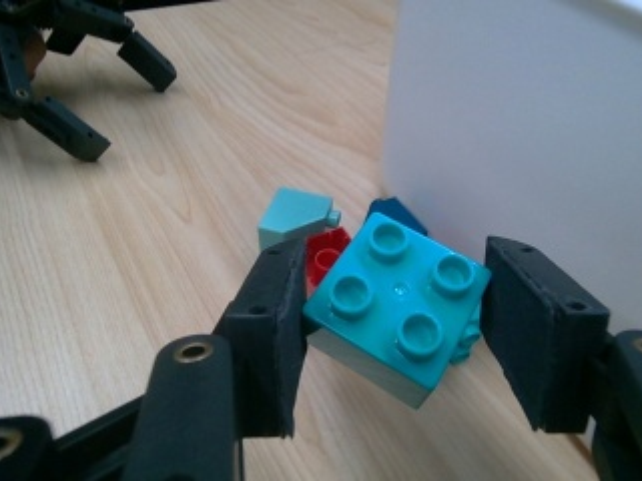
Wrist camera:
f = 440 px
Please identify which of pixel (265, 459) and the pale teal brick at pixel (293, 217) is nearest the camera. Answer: Pixel (265, 459) is nearer.
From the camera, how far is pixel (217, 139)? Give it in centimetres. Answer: Approximately 31.0 centimetres.
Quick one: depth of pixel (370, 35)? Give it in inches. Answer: Pixel (370, 35) sits about 17.8 inches away.
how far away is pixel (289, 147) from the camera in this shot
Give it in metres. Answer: Maybe 0.306 metres.
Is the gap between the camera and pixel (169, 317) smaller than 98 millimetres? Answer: no
